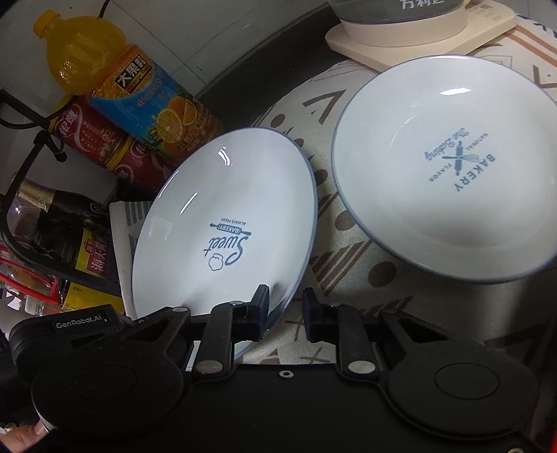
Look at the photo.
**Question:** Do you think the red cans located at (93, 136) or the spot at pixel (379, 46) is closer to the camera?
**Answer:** the spot at pixel (379, 46)

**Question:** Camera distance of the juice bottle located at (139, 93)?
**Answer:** about 0.193 meters

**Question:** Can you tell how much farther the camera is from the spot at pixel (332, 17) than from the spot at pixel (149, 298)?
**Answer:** about 0.040 meters

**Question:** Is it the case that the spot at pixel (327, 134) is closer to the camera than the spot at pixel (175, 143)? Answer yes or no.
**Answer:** yes

